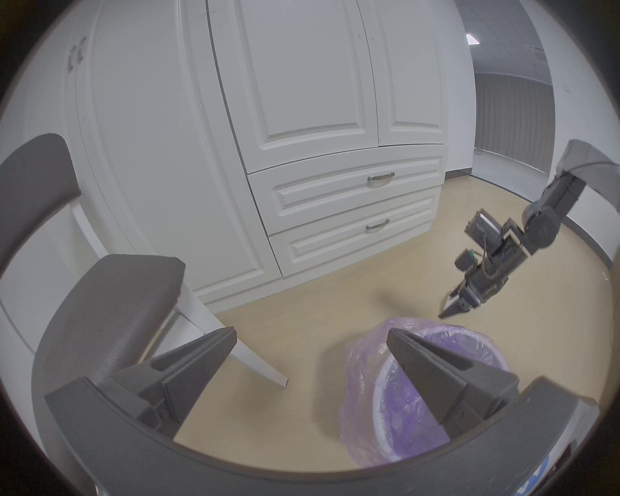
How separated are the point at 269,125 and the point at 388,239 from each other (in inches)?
24.64

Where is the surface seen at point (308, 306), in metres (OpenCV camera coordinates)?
(-0.005, 0.206, 0.579)

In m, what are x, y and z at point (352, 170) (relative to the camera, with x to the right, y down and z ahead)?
(0.127, -0.235, 0.460)

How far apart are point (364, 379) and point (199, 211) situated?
500mm

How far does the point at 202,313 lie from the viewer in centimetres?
16.7

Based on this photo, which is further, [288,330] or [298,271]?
[298,271]

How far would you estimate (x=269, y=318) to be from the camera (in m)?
0.563

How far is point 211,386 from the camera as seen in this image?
1.232ft

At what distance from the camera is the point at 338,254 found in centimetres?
62.8

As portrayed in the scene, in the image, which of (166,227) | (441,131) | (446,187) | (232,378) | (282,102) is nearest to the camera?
(282,102)

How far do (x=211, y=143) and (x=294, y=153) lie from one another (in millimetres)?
201

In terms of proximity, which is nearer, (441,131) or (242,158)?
(242,158)

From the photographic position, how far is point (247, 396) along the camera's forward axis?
1.160ft

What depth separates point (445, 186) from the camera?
1.273 meters

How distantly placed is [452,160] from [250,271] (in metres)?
2.122

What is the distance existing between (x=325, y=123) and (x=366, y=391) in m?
0.553

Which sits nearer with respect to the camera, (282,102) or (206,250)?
(282,102)

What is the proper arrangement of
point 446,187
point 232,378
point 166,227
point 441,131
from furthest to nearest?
1. point 446,187
2. point 441,131
3. point 232,378
4. point 166,227

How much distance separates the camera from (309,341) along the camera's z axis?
18.66 inches

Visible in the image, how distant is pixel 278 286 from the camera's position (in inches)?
24.61

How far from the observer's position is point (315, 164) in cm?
41.6

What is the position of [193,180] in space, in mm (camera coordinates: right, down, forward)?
(-281, -167, 337)

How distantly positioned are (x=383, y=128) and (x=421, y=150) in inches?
7.67
